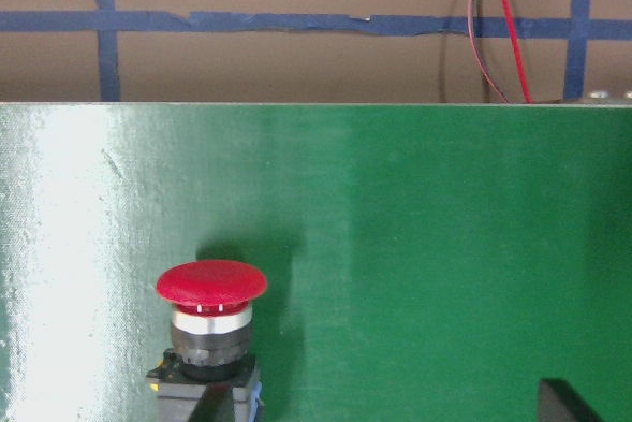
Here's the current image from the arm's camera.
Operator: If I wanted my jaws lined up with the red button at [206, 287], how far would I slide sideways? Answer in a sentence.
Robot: Lining my fingers up with the red button at [206, 287] takes a sideways move of 60 mm left.
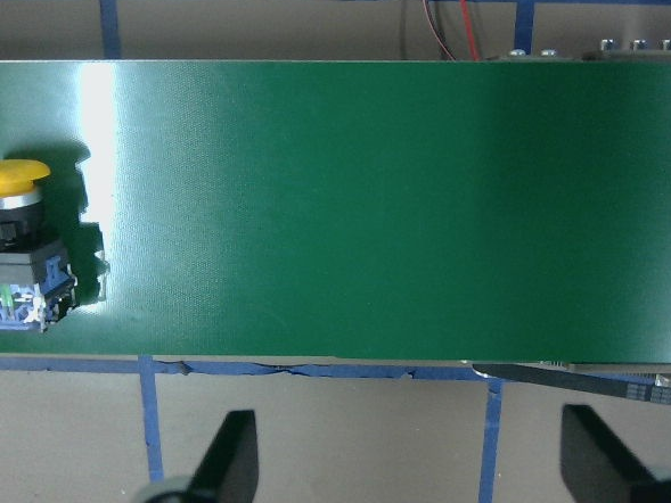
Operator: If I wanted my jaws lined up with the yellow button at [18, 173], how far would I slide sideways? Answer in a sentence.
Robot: Lining my fingers up with the yellow button at [18, 173] takes a sideways move of 174 mm left.
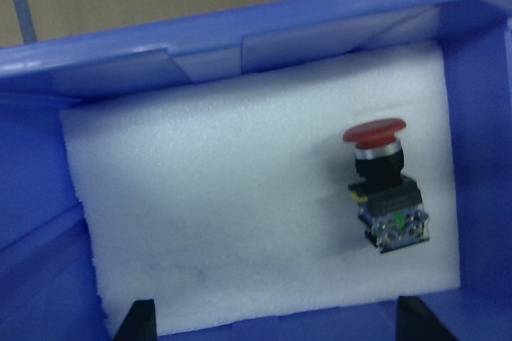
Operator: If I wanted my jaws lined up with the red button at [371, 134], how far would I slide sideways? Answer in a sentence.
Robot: Lining my fingers up with the red button at [371, 134] takes a sideways move of 64 mm right.
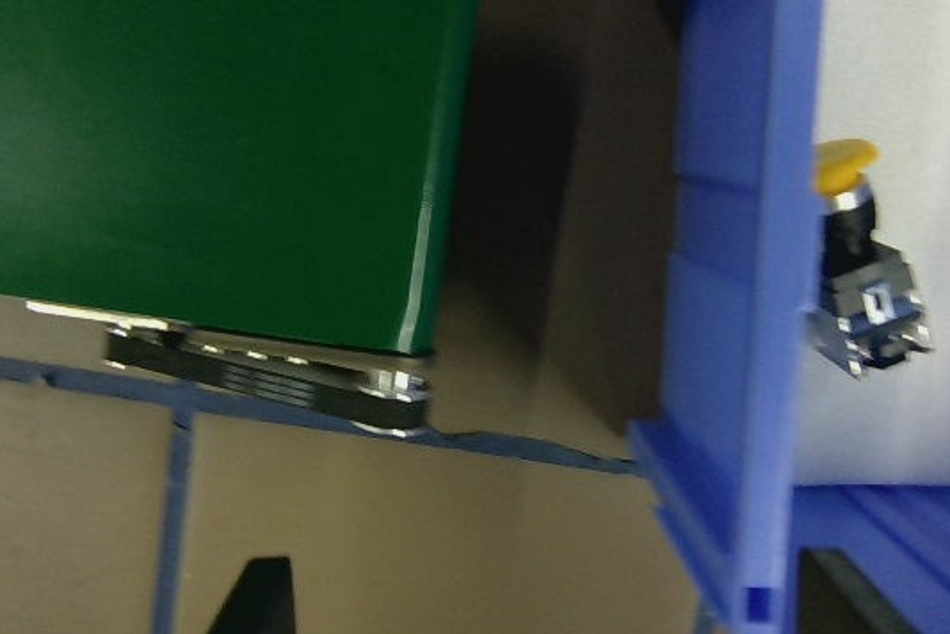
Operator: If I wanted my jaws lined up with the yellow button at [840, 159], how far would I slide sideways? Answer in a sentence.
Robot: Lining my fingers up with the yellow button at [840, 159] takes a sideways move of 115 mm right.
